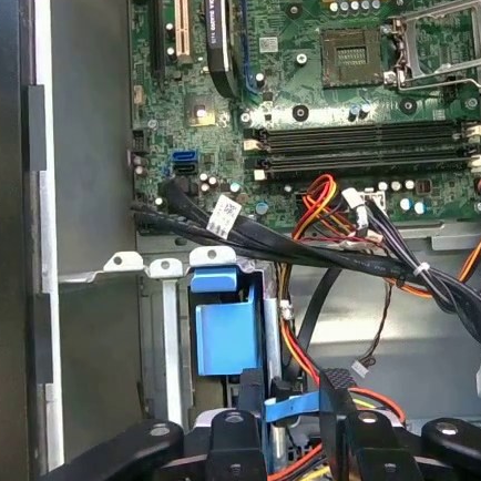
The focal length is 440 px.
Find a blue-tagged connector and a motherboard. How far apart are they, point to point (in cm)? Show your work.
Blue-tagged connector: pixel (180, 156), depth ~ 30.3 cm
Motherboard: pixel (268, 84), depth ~ 31.1 cm
Offset in the image plane ~ 8.0 cm
Depth offset = 31.1 - 30.3 = 0.8 cm
Straight-line distance = sqrt(offset in the image plane**2 + depth offset**2) = sqrt(8.0**2 + 0.8**2) = 8.0 cm
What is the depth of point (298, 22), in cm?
31.2
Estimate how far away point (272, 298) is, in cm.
17.8
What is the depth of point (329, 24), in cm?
31.1
